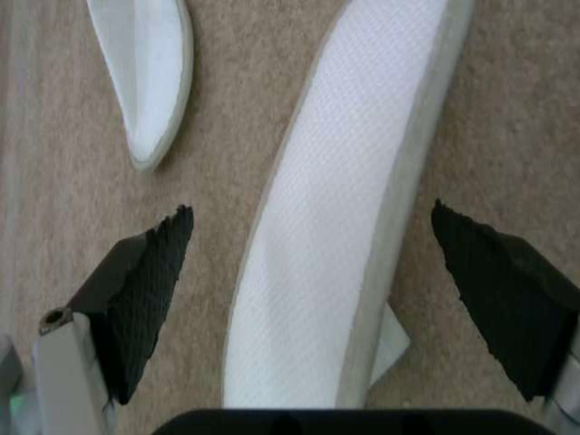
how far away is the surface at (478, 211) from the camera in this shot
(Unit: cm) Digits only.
14.4
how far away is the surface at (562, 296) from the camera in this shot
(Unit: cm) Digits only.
7.3
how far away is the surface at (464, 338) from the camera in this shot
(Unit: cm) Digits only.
14.1
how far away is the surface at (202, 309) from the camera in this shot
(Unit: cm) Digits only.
24.3
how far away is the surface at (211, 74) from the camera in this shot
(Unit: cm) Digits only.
26.7
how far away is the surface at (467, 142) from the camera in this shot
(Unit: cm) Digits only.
15.0
